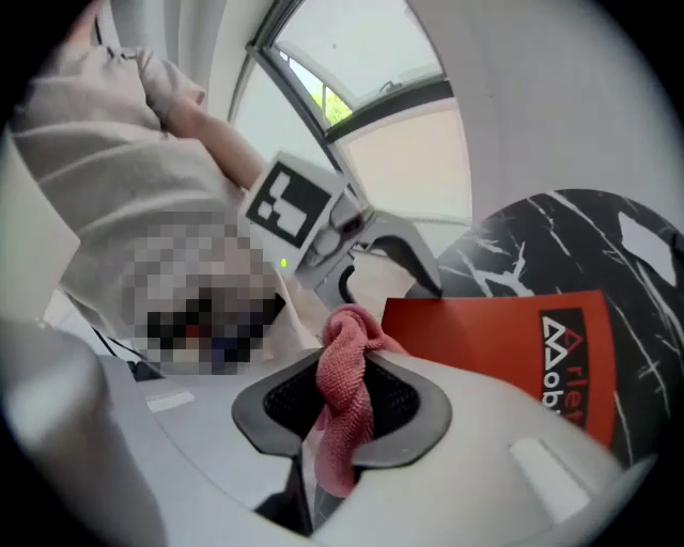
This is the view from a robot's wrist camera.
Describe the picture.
A gripper holds a twisted pink cloth near a red item with lettering on a dark marbled surface, while a person in a light shirt stands at the left beside a device with a black-and-white marker.
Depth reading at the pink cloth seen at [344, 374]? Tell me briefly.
Estimated at 7.1 cm.
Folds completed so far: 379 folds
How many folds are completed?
379 folds have been completed so far.
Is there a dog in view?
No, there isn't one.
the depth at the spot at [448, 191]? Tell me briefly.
The camera is 82.3 cm from the spot at [448, 191].
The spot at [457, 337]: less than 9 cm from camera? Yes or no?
no
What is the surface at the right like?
It is a dark, round surface with white marble-like veins.
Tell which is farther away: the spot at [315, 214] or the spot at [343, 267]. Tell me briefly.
The farther one is the spot at [343, 267].
